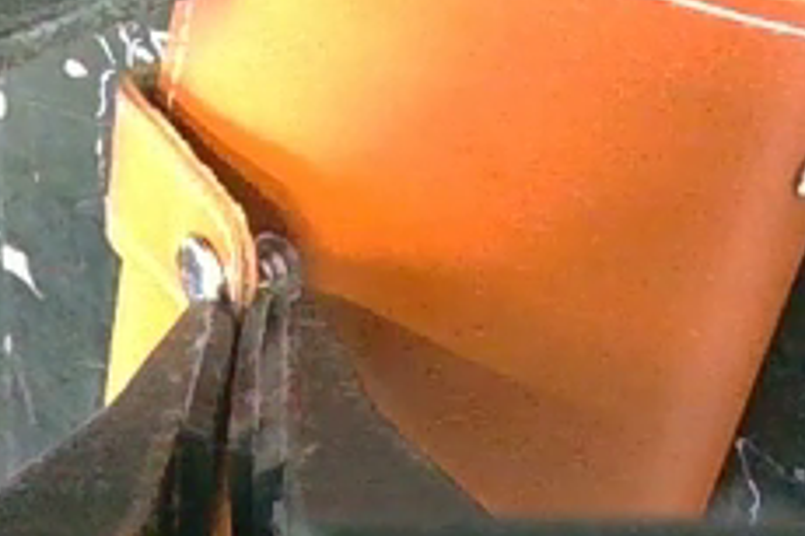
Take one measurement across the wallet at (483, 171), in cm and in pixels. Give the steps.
Physical size: about 7.0 cm
Edge pixels: (164, 59), (792, 280)
Apparent size = sqrt((792 - 164)^2 + (280 - 59)^2) = 666 px
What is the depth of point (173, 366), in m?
0.118
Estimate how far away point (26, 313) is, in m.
0.227
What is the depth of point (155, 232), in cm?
15.9
